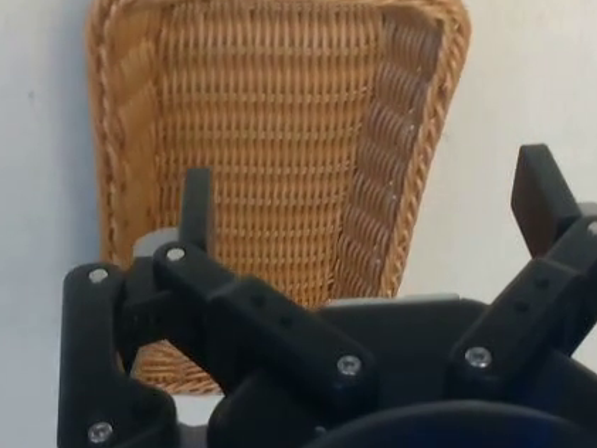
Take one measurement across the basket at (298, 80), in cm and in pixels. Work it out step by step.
Real size ≈ 18.8 cm
Opposite edges: (93, 116), (434, 148)
Size in pixels = √((434 − 93)² + (148 − 116)²) = 342 px
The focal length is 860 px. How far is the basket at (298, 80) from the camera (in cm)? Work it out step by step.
Depth = focal length × real size / size in pixels = 860 × 18.8 / 342 = 47.3 cm
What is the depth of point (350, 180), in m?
0.556
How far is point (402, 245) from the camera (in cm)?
53.0
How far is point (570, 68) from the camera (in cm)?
53.5
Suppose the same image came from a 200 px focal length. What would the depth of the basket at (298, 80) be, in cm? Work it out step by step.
Depth = focal length × real size / size in pixels = 200 × 18.8 / 342 = 11.0 cm
